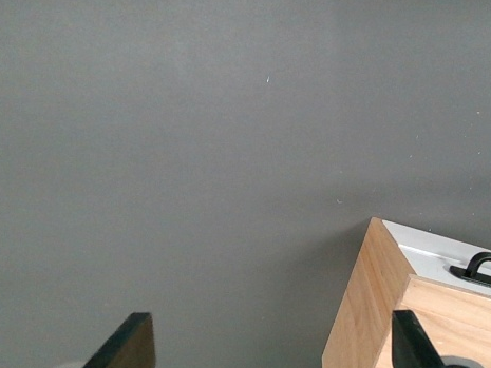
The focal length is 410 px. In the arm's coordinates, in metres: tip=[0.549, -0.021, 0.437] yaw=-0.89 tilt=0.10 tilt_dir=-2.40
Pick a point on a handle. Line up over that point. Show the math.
Handle: at (483, 257)
Going straight down, the gripper lands at: (290, 168)
Gap right in the picture ≈ 0.218 m
Gap up in the picture ≈ -0.082 m
Picture right, in the arm's axes = (cos(yaw), sin(yaw)) = (cos(-0.89), sin(-0.89)) = (0.629, -0.777)
Picture up, in the arm's axes = (-sin(yaw), cos(yaw)) = (0.777, 0.629)
Move = gap right × picture right + gap up × picture up = 0.218 × (0.629, -0.777) + (-0.082) × (0.777, 0.629) = (0.073, -0.221) m
New position = tip + move = (0.549, -0.021) + (0.073, -0.221) = (0.622, -0.242) m
Length of the move = √(0.073² + (-0.221)²) = 0.233 m
Lined up before moving (within 0.02 m)? 0.233 ≥ 0.02, so no
